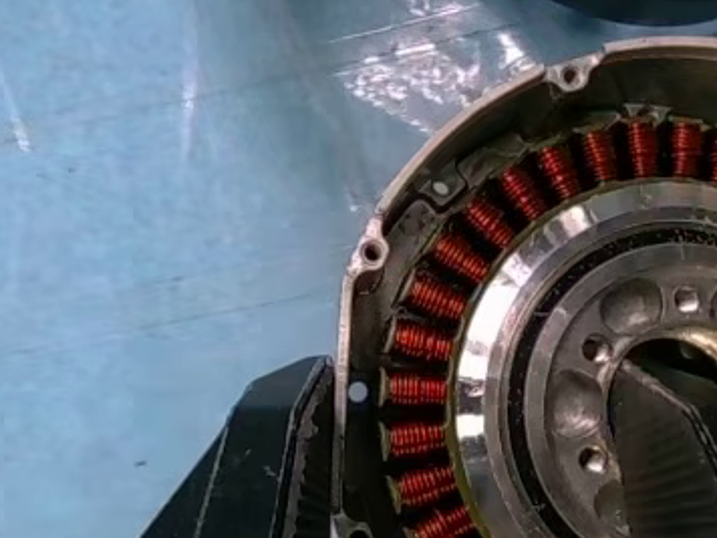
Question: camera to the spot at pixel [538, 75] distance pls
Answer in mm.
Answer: I'd estimate 102 millimetres.

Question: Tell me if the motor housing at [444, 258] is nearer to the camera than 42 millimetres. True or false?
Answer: False.

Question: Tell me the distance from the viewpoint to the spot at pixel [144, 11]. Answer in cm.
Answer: Around 15 centimetres.

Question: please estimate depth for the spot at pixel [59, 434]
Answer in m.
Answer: Estimated at 0.14 metres.

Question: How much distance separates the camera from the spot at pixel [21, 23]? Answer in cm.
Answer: About 15 centimetres from the camera.

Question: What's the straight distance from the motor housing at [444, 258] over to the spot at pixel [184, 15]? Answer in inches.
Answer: Approximately 3 inches.

